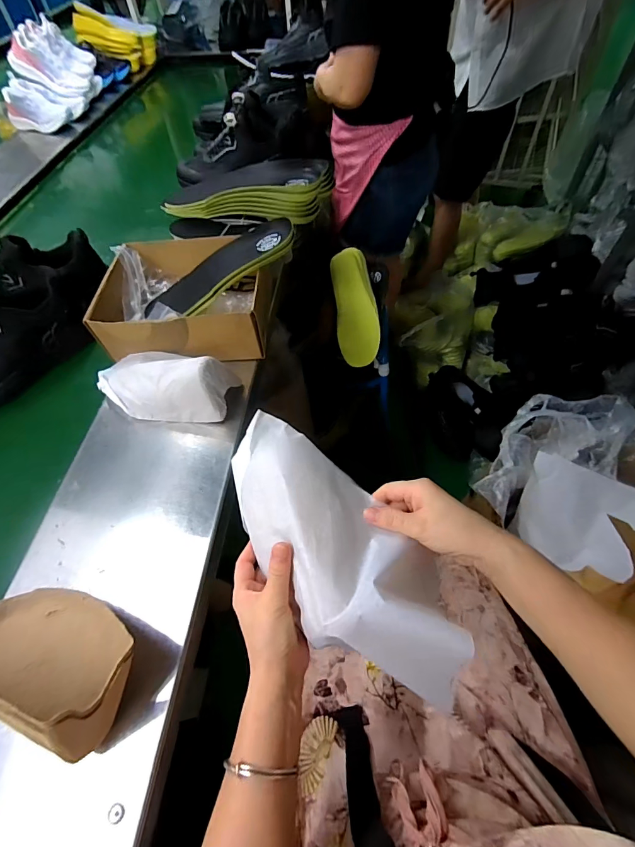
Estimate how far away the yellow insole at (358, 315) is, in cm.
97.0
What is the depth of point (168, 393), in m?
0.533
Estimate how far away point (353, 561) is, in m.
0.334
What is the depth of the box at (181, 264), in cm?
66.1
